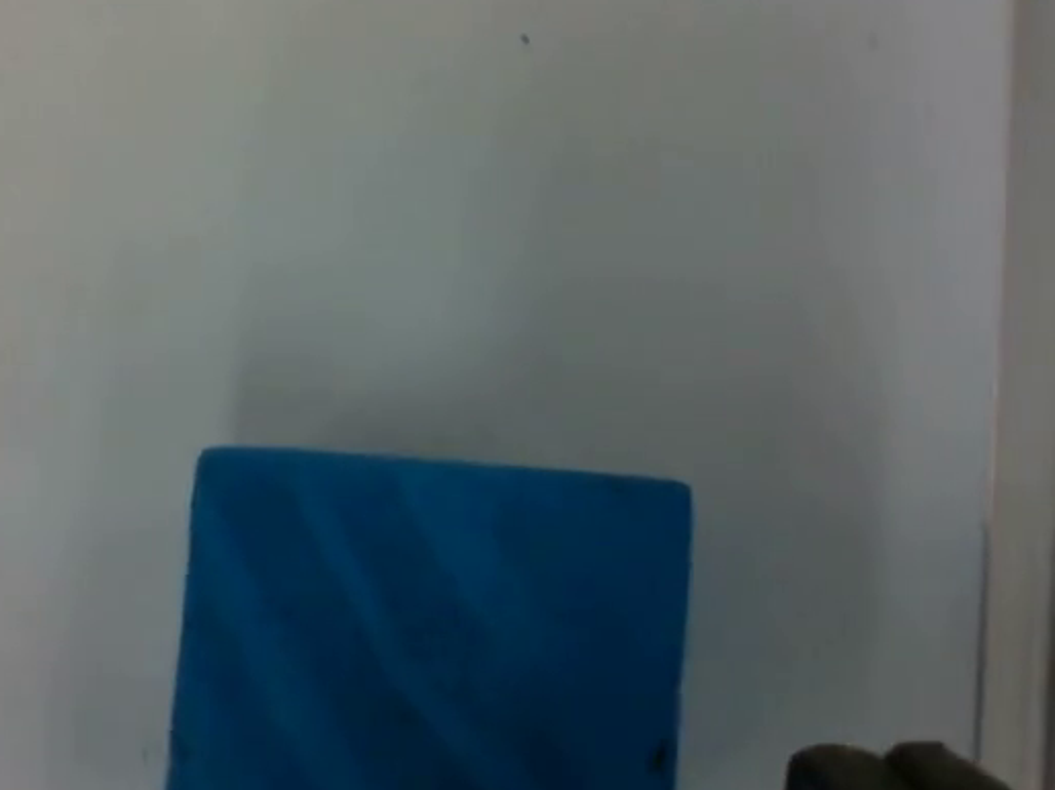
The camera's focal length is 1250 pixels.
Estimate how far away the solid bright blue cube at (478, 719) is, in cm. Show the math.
Actual size ≈ 4.9 cm
Edges: (176, 700), (675, 732)
Size in pixels = √((675 − 176)² + (732 − 700)²) = 500 px
Distance from the camera = focal length × actual size ÷ size in pixels = 1250 × 4.9 ÷ 500 = 12.2 cm
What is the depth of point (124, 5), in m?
0.182
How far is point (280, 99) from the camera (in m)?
0.181
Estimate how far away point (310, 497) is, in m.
0.125
